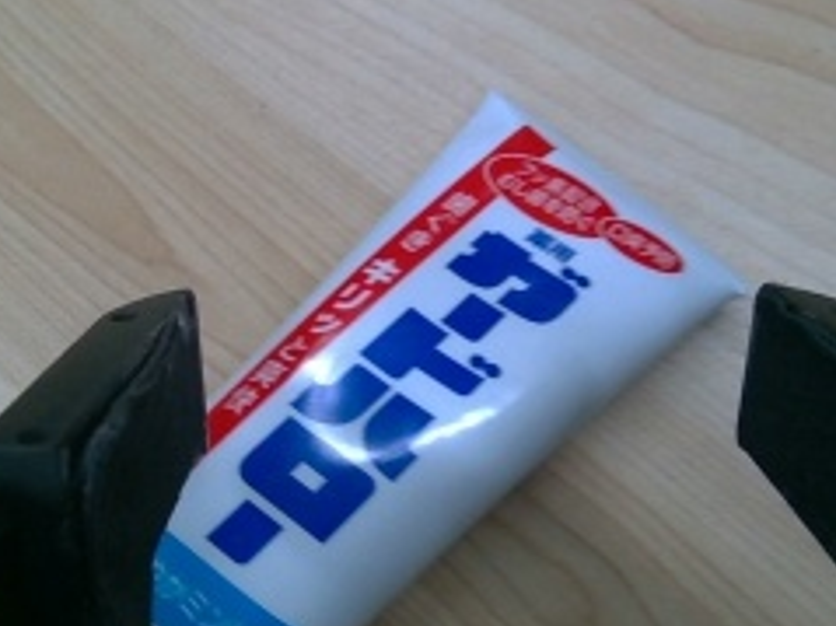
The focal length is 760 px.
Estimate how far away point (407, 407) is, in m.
0.12
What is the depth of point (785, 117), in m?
0.16
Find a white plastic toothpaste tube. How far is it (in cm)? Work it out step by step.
Pixel: (456, 435)
Opposite edges: (266, 343), (468, 526)
Span in the image = sqrt((468 - 266)^2 + (526 - 343)^2) = 273 px
Actual span: about 4.7 cm
Depth = focal length * actual span / span in the image = 760 * 4.7 / 273 = 13.1 cm
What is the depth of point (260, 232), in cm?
15.9
